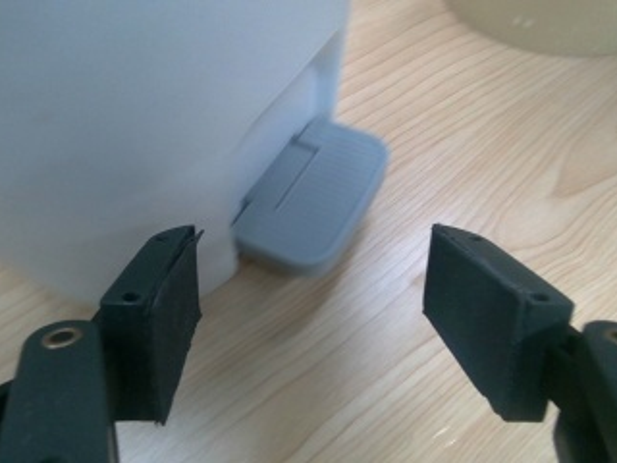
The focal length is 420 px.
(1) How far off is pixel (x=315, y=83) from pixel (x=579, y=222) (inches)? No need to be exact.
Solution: 5 in
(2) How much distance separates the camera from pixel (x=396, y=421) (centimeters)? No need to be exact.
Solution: 15 cm
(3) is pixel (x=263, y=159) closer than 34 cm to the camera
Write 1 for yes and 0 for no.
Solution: 1
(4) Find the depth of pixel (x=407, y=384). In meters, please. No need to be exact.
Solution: 0.15 m
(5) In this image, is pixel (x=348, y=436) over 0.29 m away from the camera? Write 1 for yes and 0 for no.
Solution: 0
